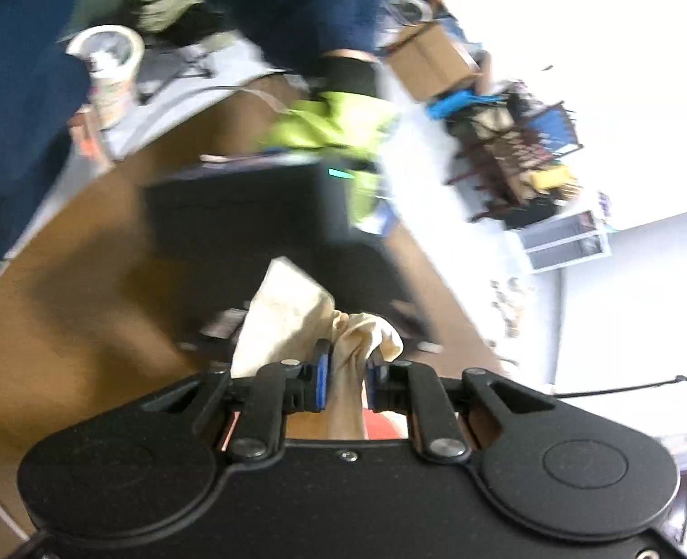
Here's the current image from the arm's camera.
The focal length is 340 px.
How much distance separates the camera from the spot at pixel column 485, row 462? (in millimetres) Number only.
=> 51
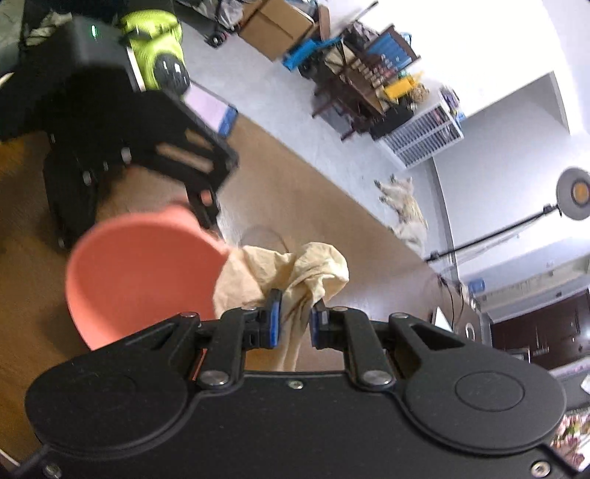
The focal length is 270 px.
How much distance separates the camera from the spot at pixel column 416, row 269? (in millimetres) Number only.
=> 671
